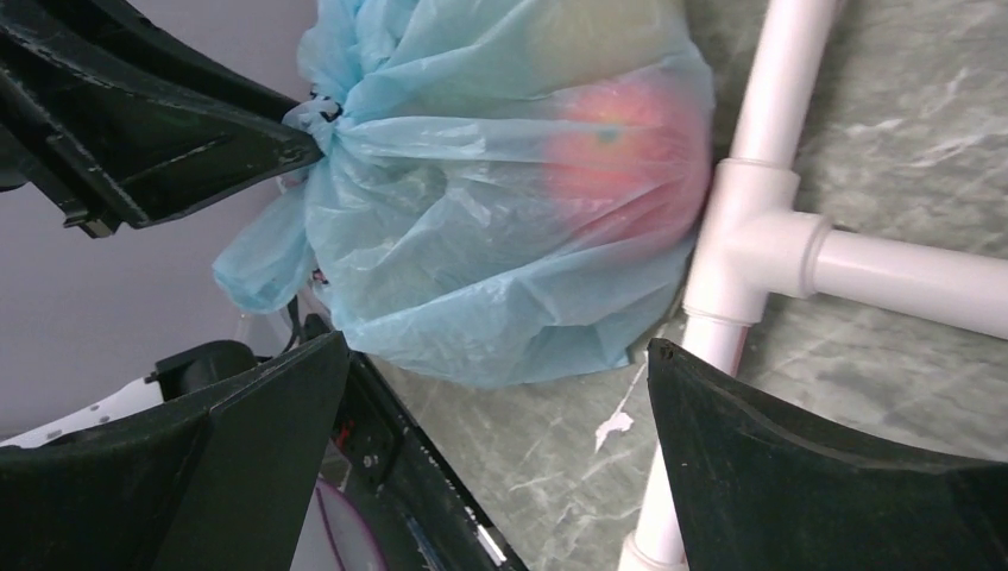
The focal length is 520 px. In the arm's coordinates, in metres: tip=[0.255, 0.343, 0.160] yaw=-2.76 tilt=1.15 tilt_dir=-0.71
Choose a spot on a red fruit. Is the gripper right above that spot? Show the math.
Red fruit: at (628, 155)
Going straight down, the gripper lands at: (719, 338)
Offset right in the picture: about -0.003 m
Offset up in the picture: about 0.075 m
Picture right, in the arm's axes = (cos(yaw), sin(yaw)) = (cos(-2.76), sin(-2.76)) = (-0.928, -0.372)
Picture up, in the arm's axes = (-sin(yaw), cos(yaw)) = (0.372, -0.928)
Move = offset right * picture right + offset up * picture up = -0.003 * (-0.928, -0.372) + 0.075 * (0.372, -0.928) = (0.031, -0.068) m
New position = tip + move = (0.255, 0.343) + (0.031, -0.068) = (0.286, 0.275) m
Distance to move = sqrt(0.031^2 + (-0.068)^2) = 0.075 m
Lined up (within 0.02 m)? 0.075 >= 0.02, so no
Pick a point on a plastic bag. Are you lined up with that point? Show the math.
Plastic bag: at (487, 217)
Going straight down, the gripper lands at: (719, 338)
Offset right in the picture: about -0.051 m
Offset up in the picture: about 0.052 m
Picture right, in the arm's axes = (cos(yaw), sin(yaw)) = (cos(-2.76), sin(-2.76)) = (-0.928, -0.372)
Picture up, in the arm's axes = (-sin(yaw), cos(yaw)) = (0.372, -0.928)
Move = offset right * picture right + offset up * picture up = -0.051 * (-0.928, -0.372) + 0.052 * (0.372, -0.928) = (0.067, -0.029) m
New position = tip + move = (0.255, 0.343) + (0.067, -0.029) = (0.322, 0.314) m
Distance to move = sqrt(0.067^2 + (-0.029)^2) = 0.073 m
Lined up (within 0.02 m)? 0.073 >= 0.02, so no
